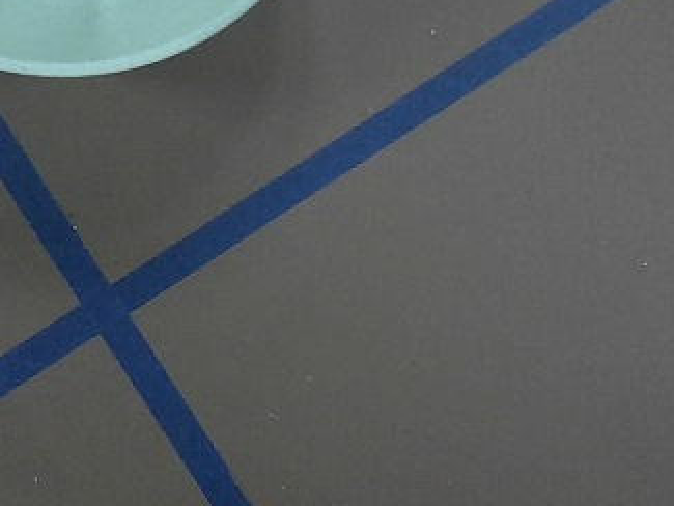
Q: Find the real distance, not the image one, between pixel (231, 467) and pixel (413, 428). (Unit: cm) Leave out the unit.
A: 5.5
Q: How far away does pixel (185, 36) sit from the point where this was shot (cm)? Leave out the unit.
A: 21.9
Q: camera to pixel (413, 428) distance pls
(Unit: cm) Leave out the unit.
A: 28.9
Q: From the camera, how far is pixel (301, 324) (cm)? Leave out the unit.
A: 28.4
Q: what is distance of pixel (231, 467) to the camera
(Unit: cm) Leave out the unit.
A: 28.2
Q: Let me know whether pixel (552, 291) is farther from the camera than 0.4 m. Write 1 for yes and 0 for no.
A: 0
